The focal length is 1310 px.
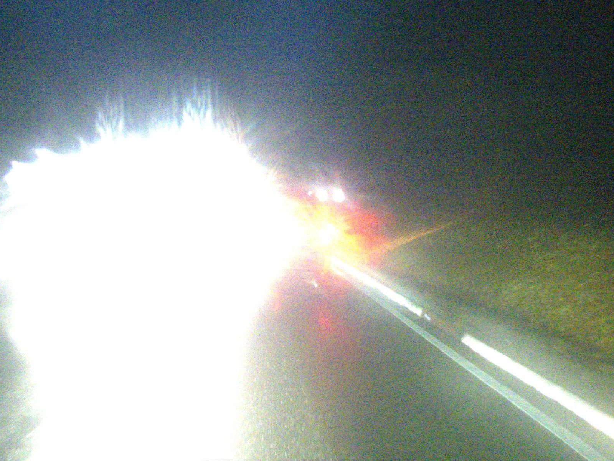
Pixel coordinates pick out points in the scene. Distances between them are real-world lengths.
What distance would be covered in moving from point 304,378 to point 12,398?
2.65m

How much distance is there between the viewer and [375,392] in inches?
434

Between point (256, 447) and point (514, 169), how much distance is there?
29.6m

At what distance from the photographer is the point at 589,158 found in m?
29.1

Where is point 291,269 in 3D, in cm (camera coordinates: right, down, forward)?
(-27, 66, 2245)

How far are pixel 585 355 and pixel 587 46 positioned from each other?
19.3 m

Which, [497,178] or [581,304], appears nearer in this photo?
[581,304]

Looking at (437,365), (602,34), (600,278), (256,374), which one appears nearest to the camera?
(256,374)

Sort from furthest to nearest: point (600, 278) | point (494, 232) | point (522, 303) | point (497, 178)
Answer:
point (497, 178), point (494, 232), point (522, 303), point (600, 278)

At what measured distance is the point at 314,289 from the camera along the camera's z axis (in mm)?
22425

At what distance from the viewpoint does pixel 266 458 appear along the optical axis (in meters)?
7.84

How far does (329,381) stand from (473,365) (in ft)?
7.21

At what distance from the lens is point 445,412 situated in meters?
9.96

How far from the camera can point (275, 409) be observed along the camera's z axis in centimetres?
981

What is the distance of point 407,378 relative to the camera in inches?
461

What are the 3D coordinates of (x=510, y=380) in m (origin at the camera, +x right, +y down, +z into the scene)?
(1.87, 1.37, 12.07)

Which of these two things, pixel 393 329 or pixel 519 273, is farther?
pixel 519 273

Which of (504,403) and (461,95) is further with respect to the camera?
(461,95)

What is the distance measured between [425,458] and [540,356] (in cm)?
439

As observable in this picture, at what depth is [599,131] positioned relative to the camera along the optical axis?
26812 millimetres

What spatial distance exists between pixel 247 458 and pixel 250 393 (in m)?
2.70

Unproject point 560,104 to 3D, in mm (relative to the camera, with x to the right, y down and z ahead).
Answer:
(6294, -3111, 32615)

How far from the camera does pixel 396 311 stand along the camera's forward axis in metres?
19.9
